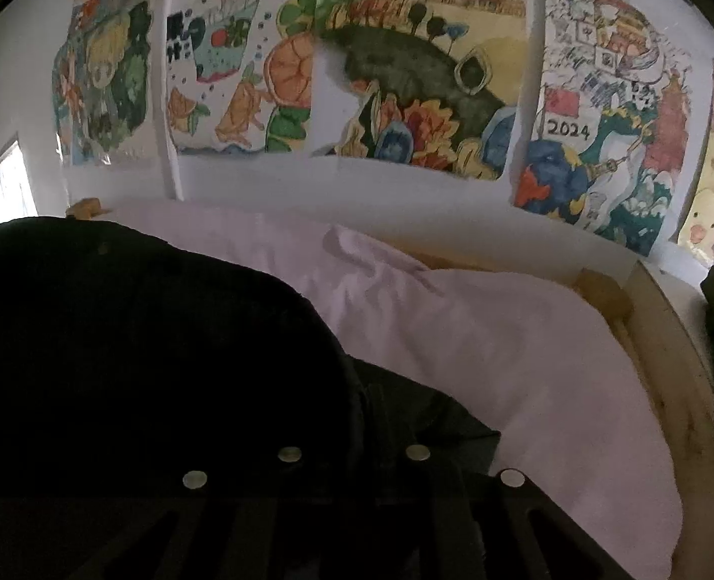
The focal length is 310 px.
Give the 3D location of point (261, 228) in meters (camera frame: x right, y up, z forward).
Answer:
(-0.124, 0.081, 0.383)

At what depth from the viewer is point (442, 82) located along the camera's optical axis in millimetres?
296

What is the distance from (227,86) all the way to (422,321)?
41.6 cm

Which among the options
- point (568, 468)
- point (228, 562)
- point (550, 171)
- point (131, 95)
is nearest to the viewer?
point (228, 562)

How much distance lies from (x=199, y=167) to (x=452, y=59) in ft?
1.354

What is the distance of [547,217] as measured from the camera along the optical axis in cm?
35.1

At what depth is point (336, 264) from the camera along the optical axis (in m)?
0.347

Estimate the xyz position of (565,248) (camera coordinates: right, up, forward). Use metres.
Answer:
(0.296, 0.064, 0.363)

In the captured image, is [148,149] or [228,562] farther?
[148,149]

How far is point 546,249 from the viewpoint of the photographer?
37.4cm

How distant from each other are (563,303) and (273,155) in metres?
0.416

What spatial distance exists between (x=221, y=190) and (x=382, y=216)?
0.267 m

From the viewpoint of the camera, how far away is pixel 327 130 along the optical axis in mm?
369

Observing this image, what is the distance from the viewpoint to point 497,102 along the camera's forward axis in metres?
0.290

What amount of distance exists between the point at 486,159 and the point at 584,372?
0.271 meters

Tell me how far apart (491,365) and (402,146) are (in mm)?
282

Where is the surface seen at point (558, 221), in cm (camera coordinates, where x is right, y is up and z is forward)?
(27.3, 9.8, 34.8)

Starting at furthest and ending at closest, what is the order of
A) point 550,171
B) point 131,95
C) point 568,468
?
point 131,95 → point 550,171 → point 568,468

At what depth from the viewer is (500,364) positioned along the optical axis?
23.2 centimetres

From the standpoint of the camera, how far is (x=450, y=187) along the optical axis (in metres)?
0.375

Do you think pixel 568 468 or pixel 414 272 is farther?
pixel 414 272

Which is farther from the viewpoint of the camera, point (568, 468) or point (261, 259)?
point (261, 259)

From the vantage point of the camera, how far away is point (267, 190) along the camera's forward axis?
0.438 metres
